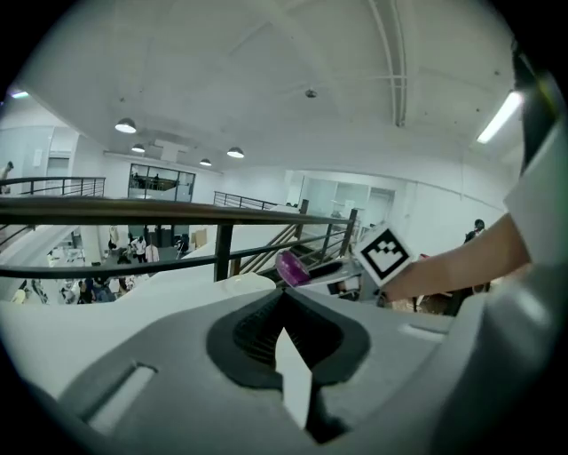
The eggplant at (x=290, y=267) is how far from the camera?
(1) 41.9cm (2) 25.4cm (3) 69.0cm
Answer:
2
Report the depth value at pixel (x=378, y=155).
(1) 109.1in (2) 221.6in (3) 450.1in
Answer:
1
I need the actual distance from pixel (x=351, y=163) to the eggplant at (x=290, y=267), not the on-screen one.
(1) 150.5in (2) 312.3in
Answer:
1
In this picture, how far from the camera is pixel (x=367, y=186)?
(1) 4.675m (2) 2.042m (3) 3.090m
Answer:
1
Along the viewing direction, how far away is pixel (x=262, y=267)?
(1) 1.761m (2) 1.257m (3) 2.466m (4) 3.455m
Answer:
4
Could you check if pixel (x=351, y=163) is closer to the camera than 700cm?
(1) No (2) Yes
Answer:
2
